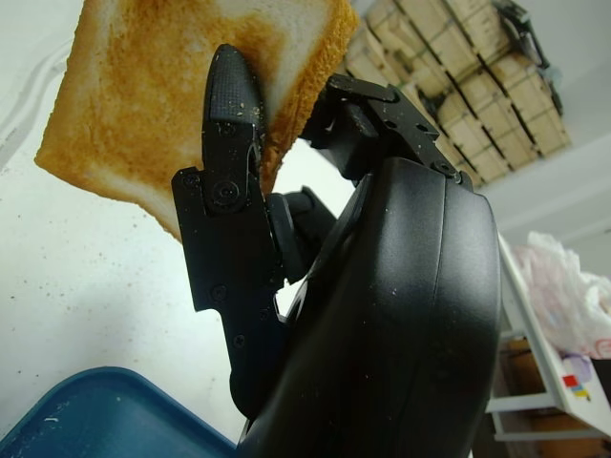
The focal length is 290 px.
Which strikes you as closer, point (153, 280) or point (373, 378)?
point (373, 378)

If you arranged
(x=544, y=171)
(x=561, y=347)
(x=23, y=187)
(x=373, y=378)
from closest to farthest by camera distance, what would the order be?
(x=373, y=378), (x=23, y=187), (x=561, y=347), (x=544, y=171)

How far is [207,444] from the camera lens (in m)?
0.172

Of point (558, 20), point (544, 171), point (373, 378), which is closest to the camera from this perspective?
point (373, 378)

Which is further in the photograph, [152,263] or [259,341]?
[152,263]

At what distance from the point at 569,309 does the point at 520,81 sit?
2026mm

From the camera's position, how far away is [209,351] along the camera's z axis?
0.221 meters

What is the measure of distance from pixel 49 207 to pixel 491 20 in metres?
3.033

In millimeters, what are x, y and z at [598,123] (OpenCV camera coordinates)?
(2531, -839, 2307)

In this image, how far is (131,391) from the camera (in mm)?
169

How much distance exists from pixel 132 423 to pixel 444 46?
3022 millimetres

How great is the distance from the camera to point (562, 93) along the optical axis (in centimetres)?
231.7

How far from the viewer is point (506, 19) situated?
2132 mm

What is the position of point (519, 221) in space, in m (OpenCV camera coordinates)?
(2.304, -0.021, 2.925)

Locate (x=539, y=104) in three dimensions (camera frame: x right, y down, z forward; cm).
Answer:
(202.0, -98.7, 232.9)

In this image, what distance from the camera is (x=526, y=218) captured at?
2877mm

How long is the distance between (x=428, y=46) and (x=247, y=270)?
2989 millimetres

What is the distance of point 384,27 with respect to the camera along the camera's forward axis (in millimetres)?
2423

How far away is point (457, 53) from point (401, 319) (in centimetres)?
302.3

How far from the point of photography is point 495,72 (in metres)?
2.335

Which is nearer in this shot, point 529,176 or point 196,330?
point 196,330

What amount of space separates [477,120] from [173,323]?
10.093 ft

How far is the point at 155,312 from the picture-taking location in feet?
0.677
